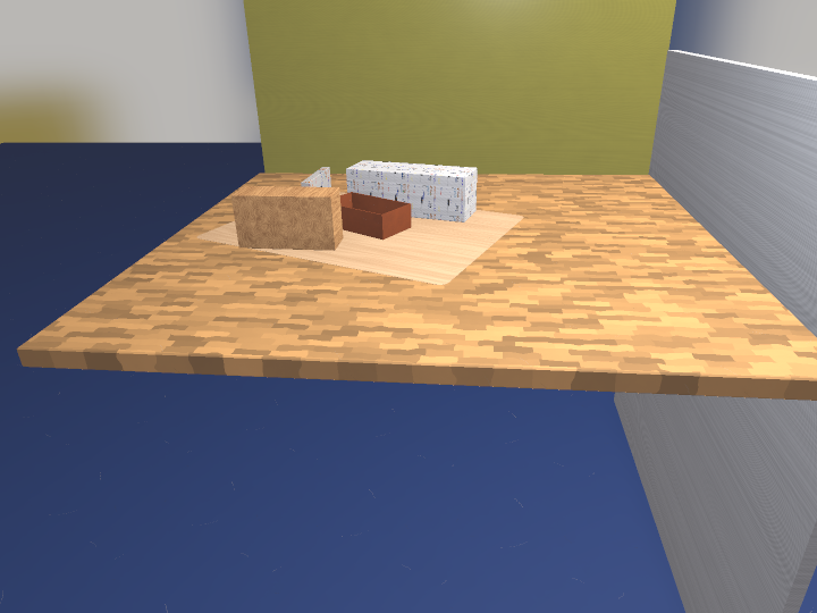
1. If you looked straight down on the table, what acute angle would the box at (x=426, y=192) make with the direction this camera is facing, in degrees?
About 68 degrees.
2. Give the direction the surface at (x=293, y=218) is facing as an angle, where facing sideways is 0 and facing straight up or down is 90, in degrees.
About 0 degrees.
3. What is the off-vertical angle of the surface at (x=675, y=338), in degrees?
About 90 degrees.
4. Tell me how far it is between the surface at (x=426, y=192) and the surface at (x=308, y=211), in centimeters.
About 26.9 centimetres.
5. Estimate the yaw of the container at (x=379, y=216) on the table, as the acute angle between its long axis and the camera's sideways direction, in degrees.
About 38 degrees.
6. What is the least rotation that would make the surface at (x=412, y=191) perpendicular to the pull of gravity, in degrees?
About 90 degrees.
